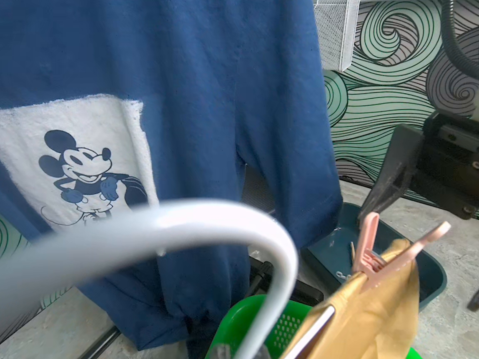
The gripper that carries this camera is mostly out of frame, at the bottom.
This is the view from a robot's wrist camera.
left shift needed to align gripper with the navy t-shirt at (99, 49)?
Yes.
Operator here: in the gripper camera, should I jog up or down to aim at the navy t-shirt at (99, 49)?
Up.
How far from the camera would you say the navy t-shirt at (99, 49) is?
22.6 cm.
